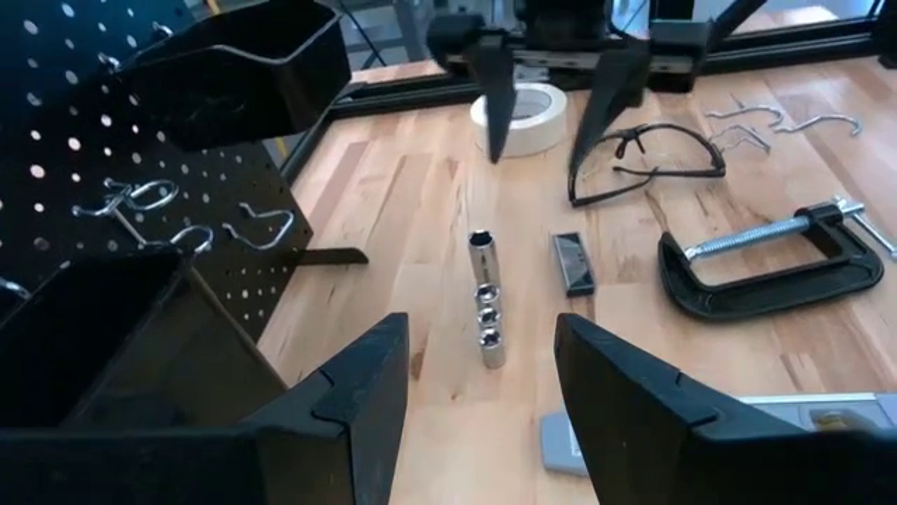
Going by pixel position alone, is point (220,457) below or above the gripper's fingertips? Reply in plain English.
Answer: Point (220,457) appears below the gripper's fingertips in the shot.
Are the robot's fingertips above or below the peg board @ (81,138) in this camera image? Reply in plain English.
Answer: In the camera image, the robot's fingertips are below the peg board @ (81,138).
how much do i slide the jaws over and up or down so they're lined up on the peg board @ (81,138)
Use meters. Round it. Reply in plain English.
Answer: Go 0.21m left and 0.03m up.
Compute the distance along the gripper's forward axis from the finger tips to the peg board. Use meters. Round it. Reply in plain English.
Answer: That'd be 0.16m.
